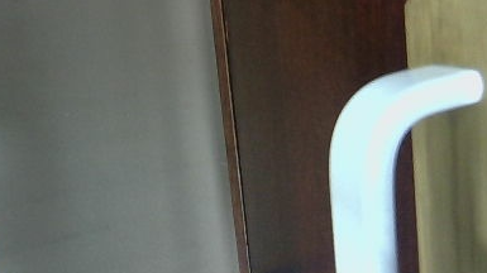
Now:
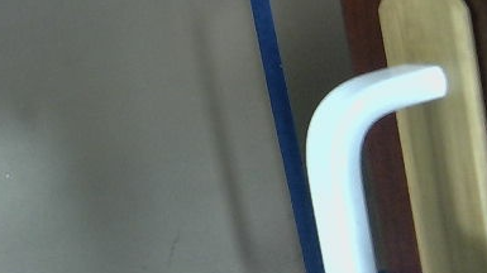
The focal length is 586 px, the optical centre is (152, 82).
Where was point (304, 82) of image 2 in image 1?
out of view
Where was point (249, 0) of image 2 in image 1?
out of view
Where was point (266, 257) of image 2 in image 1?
out of view
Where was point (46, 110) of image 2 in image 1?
out of view
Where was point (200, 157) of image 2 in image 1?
out of view
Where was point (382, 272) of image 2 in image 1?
on the gripper
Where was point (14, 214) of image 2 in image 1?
out of view
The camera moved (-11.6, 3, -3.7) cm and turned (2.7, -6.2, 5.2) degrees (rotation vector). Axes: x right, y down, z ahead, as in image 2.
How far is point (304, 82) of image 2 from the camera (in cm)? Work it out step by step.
In image 1: out of view, so can't triangulate
Depth by eye ≈ 29.5 cm
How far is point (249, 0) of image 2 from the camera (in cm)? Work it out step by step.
In image 1: out of view, so can't triangulate
Depth by eye ≈ 28.7 cm
